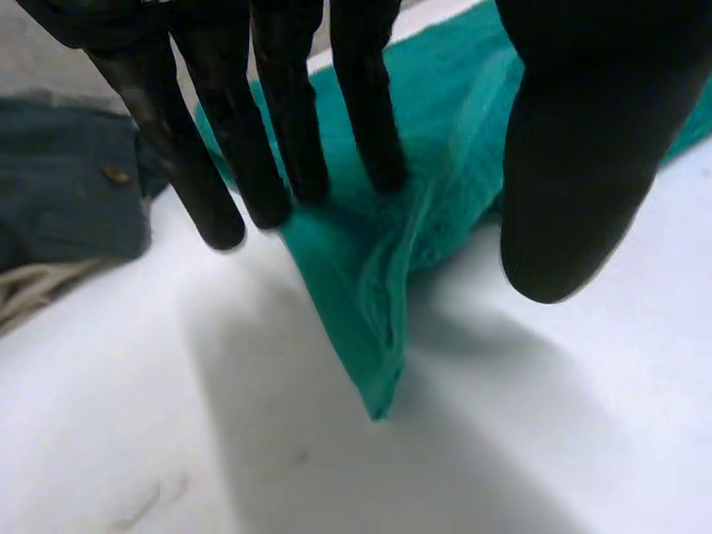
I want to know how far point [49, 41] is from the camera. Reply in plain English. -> Approximately 512 millimeters.
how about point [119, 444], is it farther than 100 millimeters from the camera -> Yes.
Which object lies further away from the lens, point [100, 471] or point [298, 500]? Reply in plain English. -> Point [100, 471], it's more distant.
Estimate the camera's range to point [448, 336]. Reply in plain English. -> About 143 millimeters from the camera.
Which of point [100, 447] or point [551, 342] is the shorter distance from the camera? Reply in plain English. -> The closer one is point [551, 342].
